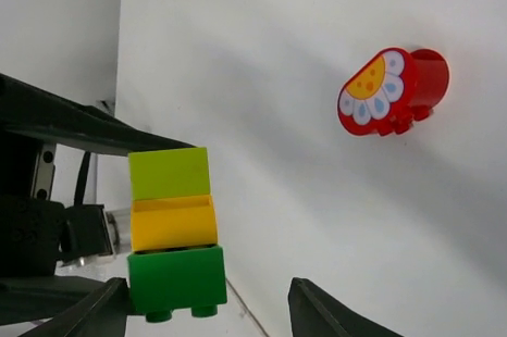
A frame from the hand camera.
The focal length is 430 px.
how far sideways is the green brick at pixel (176,279) from the tool tip -> 1.1 centimetres left
Within 5 centimetres, is the end effector aimed at the red flower-printed lego at pixel (392,89)? -> no
What is the remaining forward travel for the fingers to reach the red flower-printed lego at pixel (392,89)? -> 14.3 centimetres
